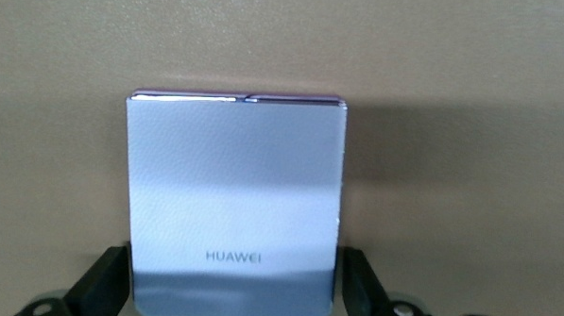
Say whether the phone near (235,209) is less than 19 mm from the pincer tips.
No

